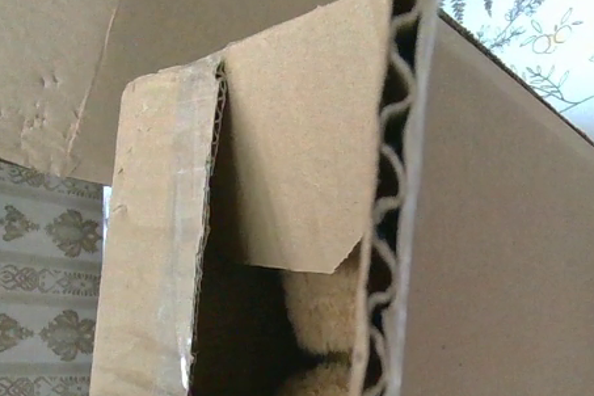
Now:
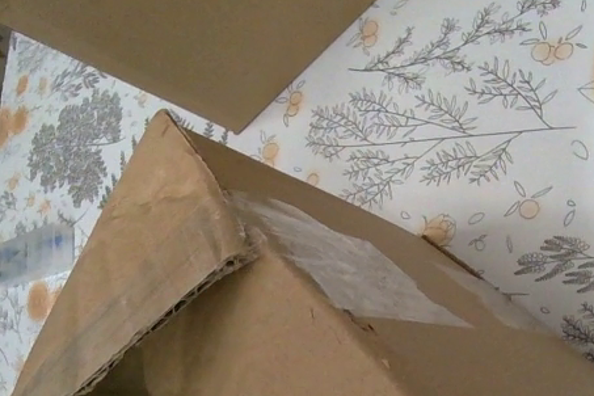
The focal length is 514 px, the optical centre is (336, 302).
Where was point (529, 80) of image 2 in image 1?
[539, 72]
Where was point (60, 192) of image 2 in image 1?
hidden
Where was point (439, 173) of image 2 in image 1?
hidden
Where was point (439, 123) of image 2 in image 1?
hidden
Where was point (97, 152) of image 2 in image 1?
hidden
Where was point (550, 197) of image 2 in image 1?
out of view
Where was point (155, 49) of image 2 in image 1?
hidden
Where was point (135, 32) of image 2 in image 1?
hidden
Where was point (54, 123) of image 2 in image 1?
hidden
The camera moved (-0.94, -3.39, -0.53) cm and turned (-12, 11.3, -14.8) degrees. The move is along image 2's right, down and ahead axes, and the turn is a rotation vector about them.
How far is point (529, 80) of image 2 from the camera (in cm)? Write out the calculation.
In image 1: (539, 72)
Lens distortion: small
Without the rotation = (539, 72) rotated by (12, -11.3, 14.8) degrees = (512, 3)
Shift in y = 3 - 80 = -77 px
Pixels from centre = 3 - 302 = -299 px
Depth = (focal length × move down - pixels from centre × move ahead) / shift = (514 × (-3.39) - (-299) × (-0.53)) / (-77) = (-1742.46 - 158.47) / (-77) = -1900.93 / (-77) = 24.7 cm
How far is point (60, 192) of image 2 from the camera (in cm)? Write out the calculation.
In image 1: hidden, so can't triangulate
Estimated depth ≈ 47.8 cm
